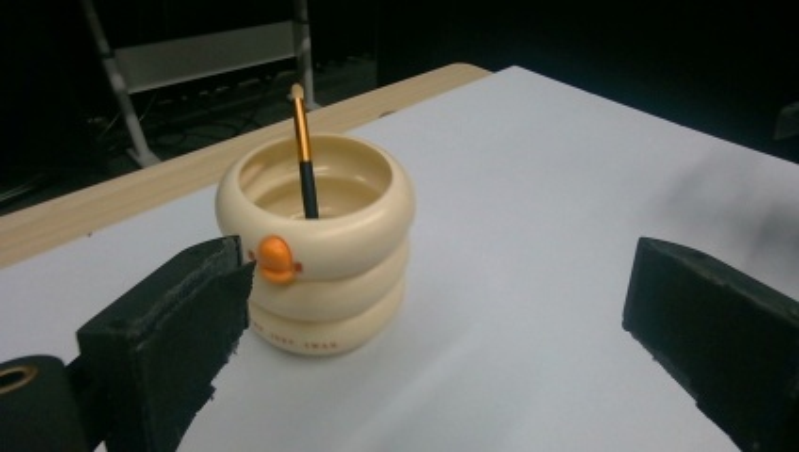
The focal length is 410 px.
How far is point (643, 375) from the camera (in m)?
0.252
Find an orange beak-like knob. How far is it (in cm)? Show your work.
Position in the image: (276, 262)
Endpoints: (259, 259), (291, 259)
Size in pixels = 291 - 259 = 32 px
Actual size ≈ 1.5 cm
Distance from the camera = focal length × actual size / size in pixels = 410 × 1.5 / 32 = 19.2 cm
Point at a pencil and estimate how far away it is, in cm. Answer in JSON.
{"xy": [300, 125], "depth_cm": 23.9}
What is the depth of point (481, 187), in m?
0.388
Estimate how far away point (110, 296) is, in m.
0.266
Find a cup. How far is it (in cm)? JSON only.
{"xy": [328, 277], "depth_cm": 19.7}
